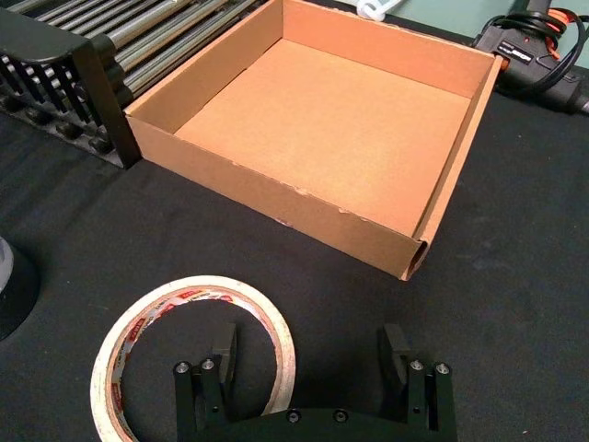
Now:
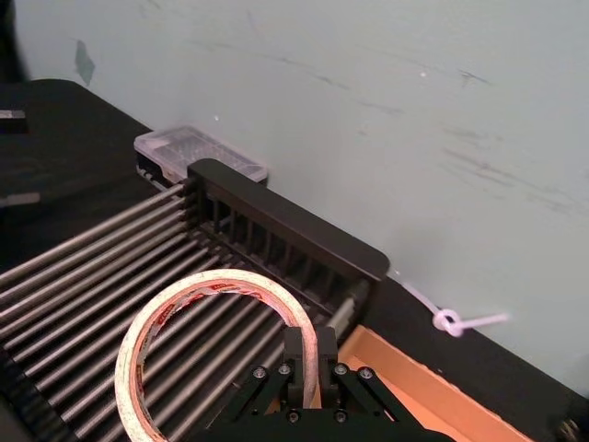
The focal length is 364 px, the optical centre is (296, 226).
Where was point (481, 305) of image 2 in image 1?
out of view
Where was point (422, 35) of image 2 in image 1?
out of view
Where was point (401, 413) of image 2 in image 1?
on the gripper
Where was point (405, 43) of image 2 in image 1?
out of view
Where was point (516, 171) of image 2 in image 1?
out of view
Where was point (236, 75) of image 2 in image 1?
out of view
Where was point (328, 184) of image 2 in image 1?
out of view
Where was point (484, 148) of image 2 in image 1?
out of view
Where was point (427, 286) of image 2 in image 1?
out of view
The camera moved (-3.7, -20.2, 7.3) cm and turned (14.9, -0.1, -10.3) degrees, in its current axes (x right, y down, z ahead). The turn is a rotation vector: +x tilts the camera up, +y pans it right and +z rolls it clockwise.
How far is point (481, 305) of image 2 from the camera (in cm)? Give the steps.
Same point in image 1: out of view, so can't triangulate
Depth by eye ≈ 34.2 cm
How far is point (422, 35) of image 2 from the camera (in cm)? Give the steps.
Same point in image 1: out of view, so can't triangulate
Depth by eye ≈ 27.2 cm
